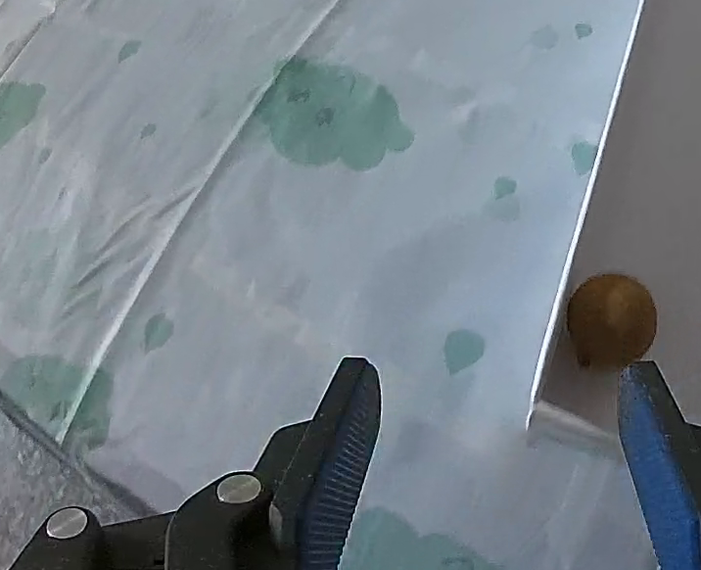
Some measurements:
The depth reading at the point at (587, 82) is 200 millimeters.
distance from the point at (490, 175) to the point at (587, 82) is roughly 56 millimeters
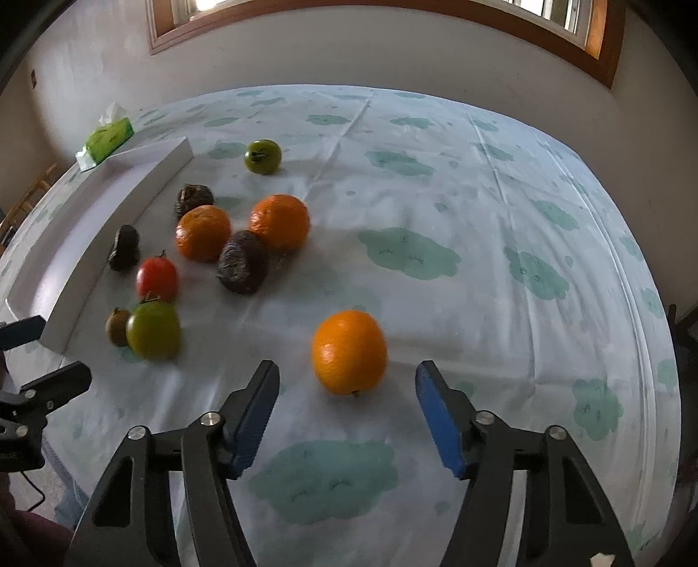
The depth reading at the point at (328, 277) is 169 millimeters.
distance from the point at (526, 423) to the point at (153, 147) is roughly 488 millimeters
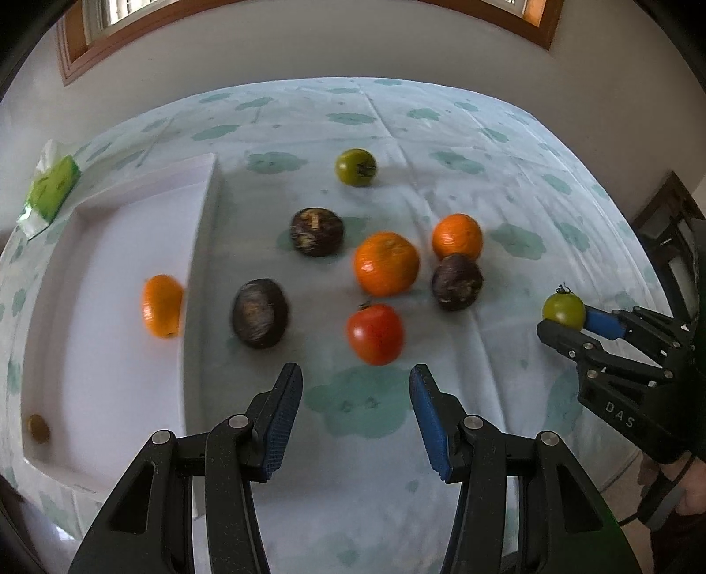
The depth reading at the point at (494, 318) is 180 millimeters.
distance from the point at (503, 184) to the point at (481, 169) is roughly 33 millimeters
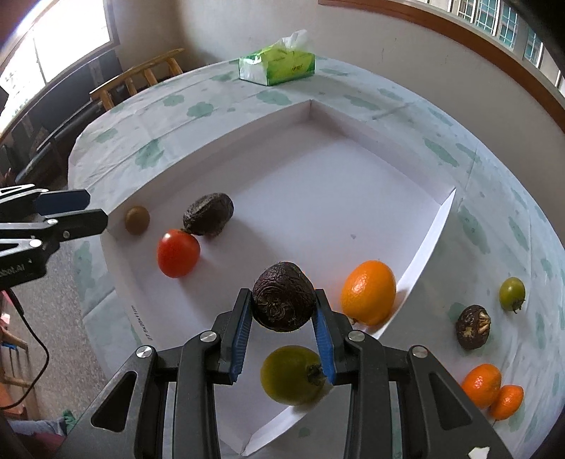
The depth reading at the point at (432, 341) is 127 millimeters.
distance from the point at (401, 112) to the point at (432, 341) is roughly 376 millimeters
